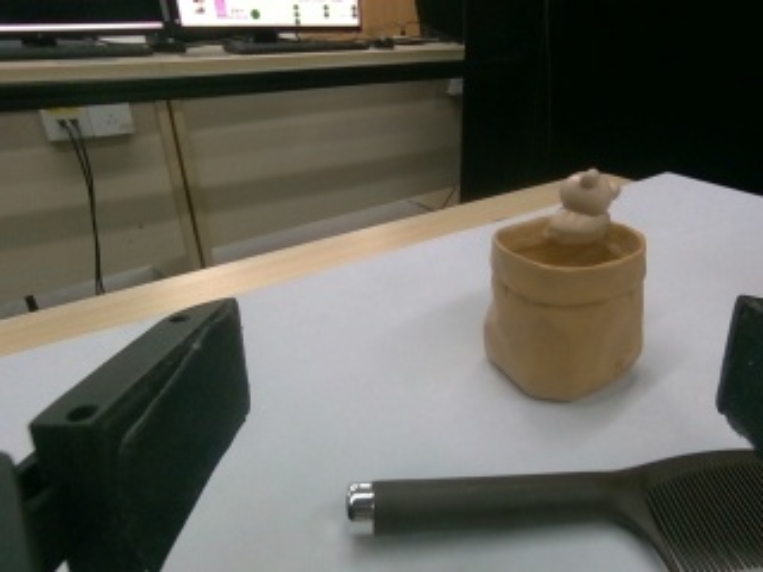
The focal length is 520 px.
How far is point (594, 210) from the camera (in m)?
0.27
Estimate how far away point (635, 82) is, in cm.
110.0
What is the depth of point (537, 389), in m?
0.26
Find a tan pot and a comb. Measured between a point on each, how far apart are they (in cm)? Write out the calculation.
Tan pot: pixel (563, 318), depth ≈ 23.9 cm
Comb: pixel (721, 518), depth ≈ 19.9 cm
Gap in the image plane ≈ 9.1 cm
Depth gap = 23.9 - 19.9 = 4.0 cm
Distance = √(gap in the image plane² + depth gap²) = √(9.1² + 4.0²) = 9.9 cm
